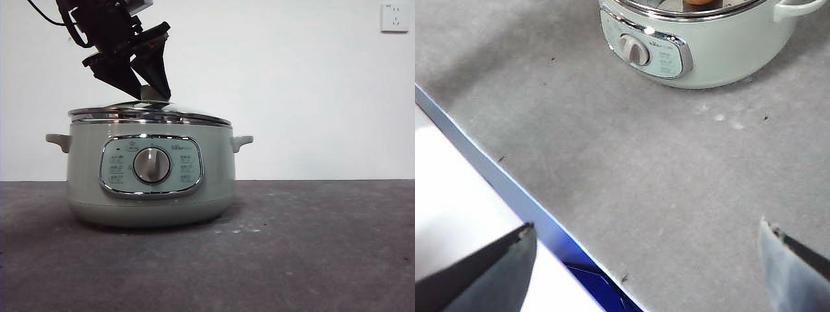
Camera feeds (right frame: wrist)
what correction lines the end effector up with the pot seen at (x=721, y=44)? horizontal and vertical
A rough figure will do. Answer: Right: 69 mm and up: 22 mm
Along the gripper's pointing direction, how far is the fingertip plane from the pot seen at (x=721, y=44)? A rough figure will do. Answer: 322 mm
